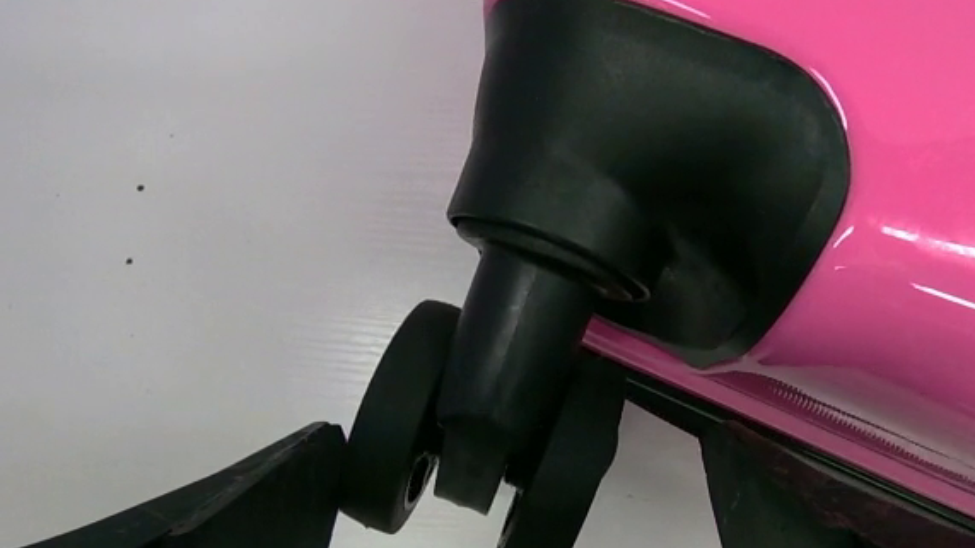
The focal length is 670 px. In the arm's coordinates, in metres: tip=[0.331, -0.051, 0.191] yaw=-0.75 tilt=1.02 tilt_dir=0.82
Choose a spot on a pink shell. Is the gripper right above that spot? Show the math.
Pink shell: at (957, 140)
Where the gripper would land: (525, 425)
Gap right in the image ≈ 0.070 m
Gap up in the image ≈ 0.044 m
Image right, in the arm's axes = (cos(yaw), sin(yaw)) = (cos(-0.75), sin(-0.75)) = (0.732, -0.682)
Image up, in the arm's axes = (-sin(yaw), cos(yaw)) = (0.682, 0.732)
Move = gap right × image right + gap up × image up = 0.070 × (0.732, -0.682) + 0.044 × (0.682, 0.732) = (0.081, -0.016) m
New position = tip + move = (0.331, -0.051) + (0.081, -0.016) = (0.412, -0.067) m
Distance to move = √(0.081² + (-0.016)²) = 0.083 m
Lined up (within 0.02 m)? 0.083 ≥ 0.02, so no
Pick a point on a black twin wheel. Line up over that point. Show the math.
Black twin wheel: at (477, 463)
Where the gripper would land: (525, 425)
Gap right in the image ≈ -0.009 m
Gap up in the image ≈ -0.007 m
Image right, in the arm's axes = (cos(yaw), sin(yaw)) = (cos(-0.75), sin(-0.75)) = (0.732, -0.682)
Image up, in the arm's axes = (-sin(yaw), cos(yaw)) = (0.682, 0.732)
Move = gap right × image right + gap up × image up = -0.009 × (0.732, -0.682) + (-0.007) × (0.682, 0.732) = (-0.011, 0.001) m
New position = tip + move = (0.331, -0.051) + (-0.011, 0.001) = (0.320, -0.050) m
Distance to move = √((-0.011)² + 0.001²) = 0.011 m
Lined up before moving (within 0.02 m)? 0.011 < 0.02, so yes
